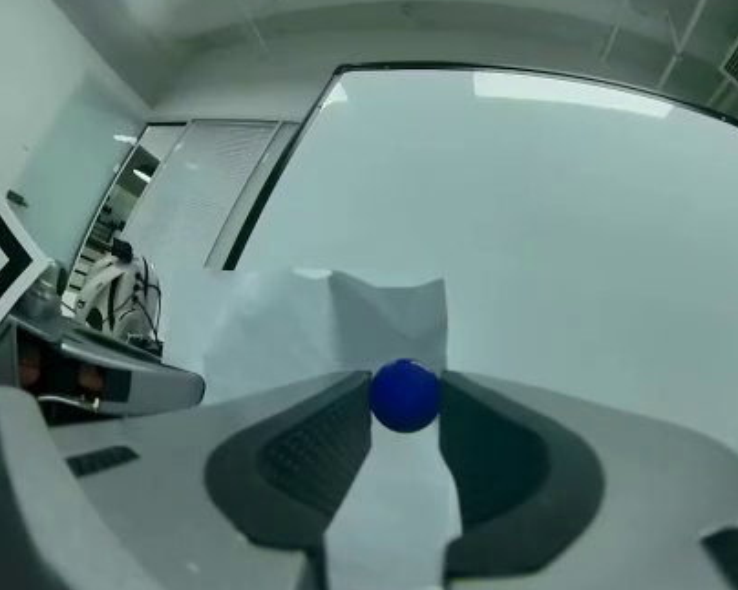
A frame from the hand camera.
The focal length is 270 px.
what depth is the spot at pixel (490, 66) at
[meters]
0.29 metres
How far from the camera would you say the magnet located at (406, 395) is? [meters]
0.11 metres
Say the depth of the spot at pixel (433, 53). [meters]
1.43 metres
